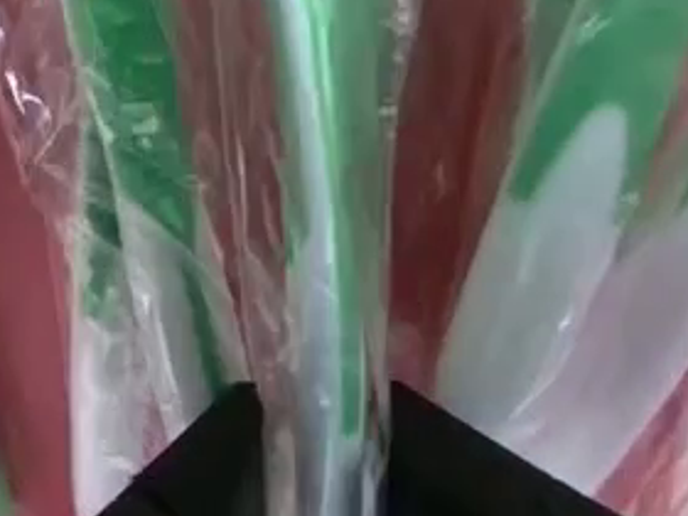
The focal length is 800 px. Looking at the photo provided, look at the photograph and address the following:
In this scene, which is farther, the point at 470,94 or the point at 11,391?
the point at 11,391

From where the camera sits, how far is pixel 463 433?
0.290ft

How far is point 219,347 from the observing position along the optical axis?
9.9cm

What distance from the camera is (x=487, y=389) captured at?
0.099 meters

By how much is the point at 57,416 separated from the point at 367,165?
0.066 meters

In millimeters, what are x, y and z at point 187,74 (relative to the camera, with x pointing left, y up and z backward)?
(17, 20, -88)

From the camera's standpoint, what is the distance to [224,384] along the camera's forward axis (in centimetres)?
10.1

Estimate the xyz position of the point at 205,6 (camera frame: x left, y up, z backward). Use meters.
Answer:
(0.015, 0.027, -0.085)

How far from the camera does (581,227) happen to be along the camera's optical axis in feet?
0.296

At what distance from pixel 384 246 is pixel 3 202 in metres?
0.050

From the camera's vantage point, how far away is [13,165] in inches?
3.75

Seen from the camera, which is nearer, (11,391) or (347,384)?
(347,384)

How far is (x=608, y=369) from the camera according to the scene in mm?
102

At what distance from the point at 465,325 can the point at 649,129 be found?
2.9 cm

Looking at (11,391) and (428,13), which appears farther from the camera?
(11,391)

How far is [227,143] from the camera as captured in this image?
0.090 m

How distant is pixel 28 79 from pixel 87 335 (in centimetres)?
3.4

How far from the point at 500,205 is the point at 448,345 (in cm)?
1.9

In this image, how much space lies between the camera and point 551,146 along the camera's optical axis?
8.7 cm

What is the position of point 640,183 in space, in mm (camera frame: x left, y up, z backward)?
(-32, 8, -91)
